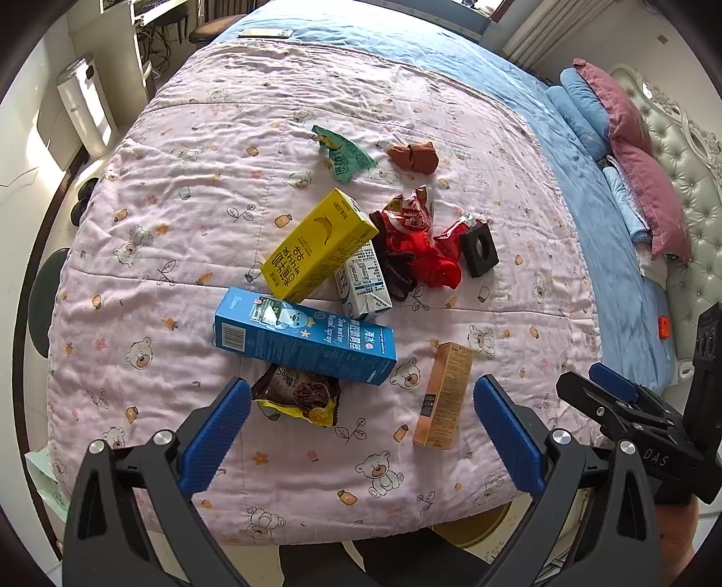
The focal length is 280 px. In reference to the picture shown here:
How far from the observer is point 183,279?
0.274 metres

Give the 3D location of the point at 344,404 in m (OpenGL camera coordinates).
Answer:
(-0.019, -0.114, -0.295)

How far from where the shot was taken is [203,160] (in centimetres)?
32.1

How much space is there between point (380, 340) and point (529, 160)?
2.145 feet

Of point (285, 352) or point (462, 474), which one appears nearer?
point (285, 352)

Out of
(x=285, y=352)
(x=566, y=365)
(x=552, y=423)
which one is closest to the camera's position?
(x=285, y=352)

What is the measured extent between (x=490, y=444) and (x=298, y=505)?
0.889 feet

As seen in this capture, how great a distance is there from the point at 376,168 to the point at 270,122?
19.7 centimetres

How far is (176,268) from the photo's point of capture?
10.82 inches

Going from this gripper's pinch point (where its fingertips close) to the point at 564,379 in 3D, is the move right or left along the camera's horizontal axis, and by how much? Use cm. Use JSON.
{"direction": "right", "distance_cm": 12.6}

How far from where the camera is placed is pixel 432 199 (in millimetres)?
383

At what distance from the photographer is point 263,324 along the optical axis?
0.235 meters

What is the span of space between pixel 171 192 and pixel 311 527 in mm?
464

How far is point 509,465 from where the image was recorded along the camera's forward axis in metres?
0.080

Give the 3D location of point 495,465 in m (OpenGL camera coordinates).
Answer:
(0.197, -0.240, -0.324)

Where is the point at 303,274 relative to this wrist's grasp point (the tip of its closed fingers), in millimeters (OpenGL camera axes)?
(-55, 61, -129)

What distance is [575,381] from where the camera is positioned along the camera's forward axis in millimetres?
128

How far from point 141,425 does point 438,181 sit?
55.7 centimetres

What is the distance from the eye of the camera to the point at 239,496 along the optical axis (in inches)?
9.07

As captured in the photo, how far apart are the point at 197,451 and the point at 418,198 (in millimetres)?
375

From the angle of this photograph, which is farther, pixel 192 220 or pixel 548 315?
pixel 548 315

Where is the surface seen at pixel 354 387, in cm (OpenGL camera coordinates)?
(-0.8, -9.6, -30.3)

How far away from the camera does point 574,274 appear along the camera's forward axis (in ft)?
1.555

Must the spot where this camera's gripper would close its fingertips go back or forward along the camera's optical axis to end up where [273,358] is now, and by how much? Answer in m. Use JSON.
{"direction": "forward", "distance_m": 0.125}

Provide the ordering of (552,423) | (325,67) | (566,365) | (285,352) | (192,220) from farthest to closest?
(325,67)
(566,365)
(552,423)
(192,220)
(285,352)

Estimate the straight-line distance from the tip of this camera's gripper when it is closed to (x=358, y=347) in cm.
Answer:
12.6
